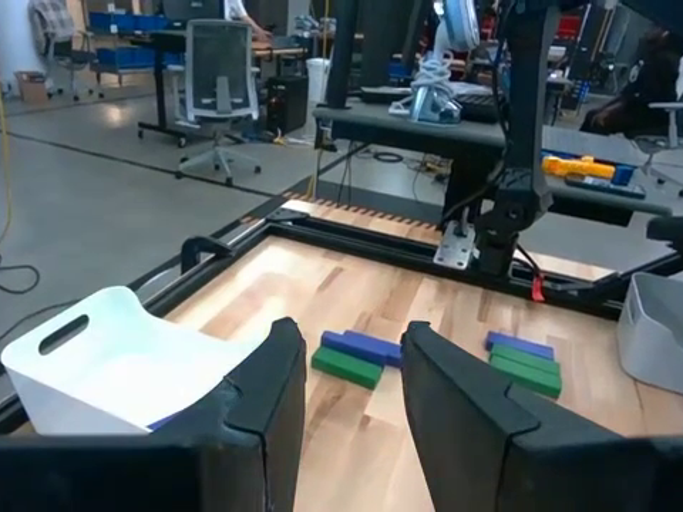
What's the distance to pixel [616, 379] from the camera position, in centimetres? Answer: 54.6 centimetres
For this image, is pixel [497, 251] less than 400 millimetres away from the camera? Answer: Nope
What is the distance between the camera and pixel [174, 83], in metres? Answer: 4.460 metres
